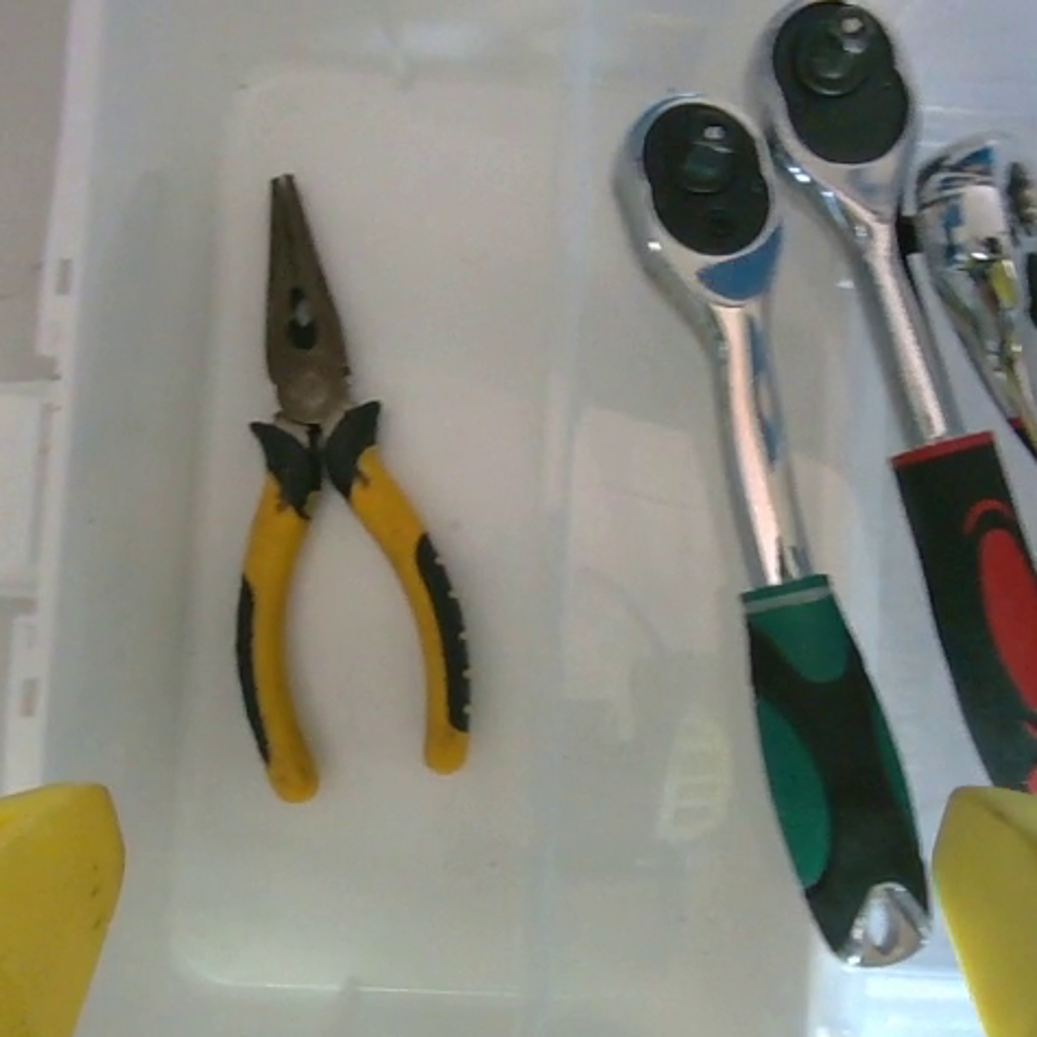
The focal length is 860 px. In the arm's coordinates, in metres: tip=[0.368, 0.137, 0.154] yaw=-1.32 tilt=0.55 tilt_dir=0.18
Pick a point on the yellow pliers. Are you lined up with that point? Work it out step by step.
Yellow pliers: at (319, 435)
Going straight down, the gripper lands at: (504, 690)
Offset right in the image ≈ -0.048 m
Offset up in the image ≈ 0.066 m
Image right, in the arm's axes = (cos(yaw), sin(yaw)) = (cos(-1.32), sin(-1.32)) = (0.248, -0.969)
Image up, in the arm's axes = (-sin(yaw), cos(yaw)) = (0.969, 0.248)
Move = offset right × image right + offset up × image up = -0.048 × (0.248, -0.969) + 0.066 × (0.969, 0.248) = (0.052, 0.063) m
Target = tip + move = (0.368, 0.137) + (0.052, 0.063) = (0.420, 0.200) m
Distance to move = √(0.052² + 0.063²) = 0.082 m
Lined up (within 0.02 m)? 0.082 ≥ 0.02, so no
